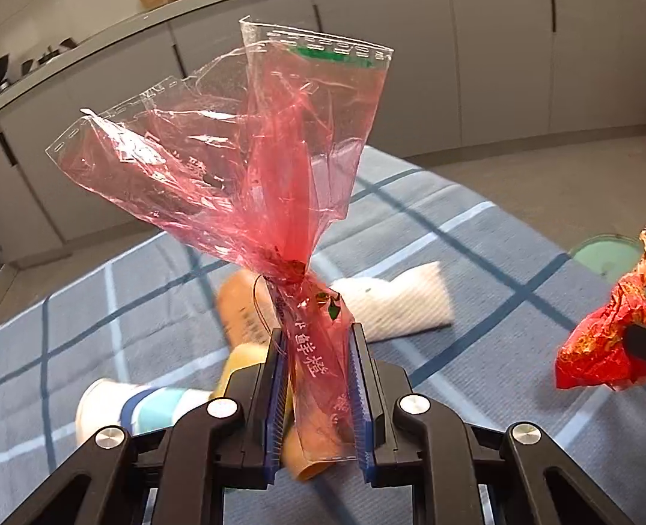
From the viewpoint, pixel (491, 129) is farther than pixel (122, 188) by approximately 110.8 centimetres.
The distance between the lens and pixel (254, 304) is 25.6 centimetres.
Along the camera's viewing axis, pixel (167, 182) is 8.5 centimetres out.
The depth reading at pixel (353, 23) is 92.1 centimetres.
